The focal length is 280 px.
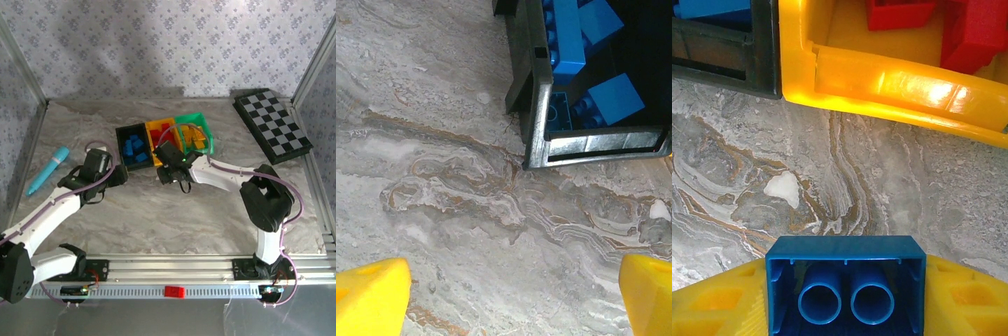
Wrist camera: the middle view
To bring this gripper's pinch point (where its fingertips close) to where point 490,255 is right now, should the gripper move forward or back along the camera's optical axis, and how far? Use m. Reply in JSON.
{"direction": "forward", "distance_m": 0.107}

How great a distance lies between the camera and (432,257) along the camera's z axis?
0.19 metres

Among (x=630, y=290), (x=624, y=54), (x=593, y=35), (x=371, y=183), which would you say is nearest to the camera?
(x=630, y=290)

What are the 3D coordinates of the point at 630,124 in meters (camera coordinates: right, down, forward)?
(0.105, -0.036, 0.226)

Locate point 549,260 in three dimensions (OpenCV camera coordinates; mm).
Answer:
(34, 71, 208)

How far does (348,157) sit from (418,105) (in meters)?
0.06

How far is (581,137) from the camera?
0.18m

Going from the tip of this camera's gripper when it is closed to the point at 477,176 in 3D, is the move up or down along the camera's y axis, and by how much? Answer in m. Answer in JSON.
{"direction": "up", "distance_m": 0.029}

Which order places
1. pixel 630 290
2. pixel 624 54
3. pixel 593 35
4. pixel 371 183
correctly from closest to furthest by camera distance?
pixel 630 290 < pixel 371 183 < pixel 593 35 < pixel 624 54

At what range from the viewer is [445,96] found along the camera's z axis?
21.7cm

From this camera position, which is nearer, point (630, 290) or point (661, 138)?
point (630, 290)

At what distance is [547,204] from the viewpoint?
0.22 m

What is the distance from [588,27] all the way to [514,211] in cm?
15.6

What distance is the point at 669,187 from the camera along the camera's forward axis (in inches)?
9.54

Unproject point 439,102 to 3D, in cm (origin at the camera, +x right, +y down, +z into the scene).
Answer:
(-5.0, -5.1, 21.5)

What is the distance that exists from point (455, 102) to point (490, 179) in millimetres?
68

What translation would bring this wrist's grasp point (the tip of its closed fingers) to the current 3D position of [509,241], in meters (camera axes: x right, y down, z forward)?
(0.001, 0.020, 0.112)

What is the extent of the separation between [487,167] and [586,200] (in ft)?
0.28

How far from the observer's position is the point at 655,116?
0.21 m

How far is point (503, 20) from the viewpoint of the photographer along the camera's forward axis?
24.1 centimetres

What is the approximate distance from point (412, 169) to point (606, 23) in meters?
0.19

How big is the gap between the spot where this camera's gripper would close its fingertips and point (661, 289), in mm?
45

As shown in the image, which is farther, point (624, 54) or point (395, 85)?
point (624, 54)

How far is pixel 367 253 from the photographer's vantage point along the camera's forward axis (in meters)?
0.18

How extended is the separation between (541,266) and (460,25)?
207 mm

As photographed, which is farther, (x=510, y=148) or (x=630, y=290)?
(x=510, y=148)

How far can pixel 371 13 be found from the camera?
0.22 metres
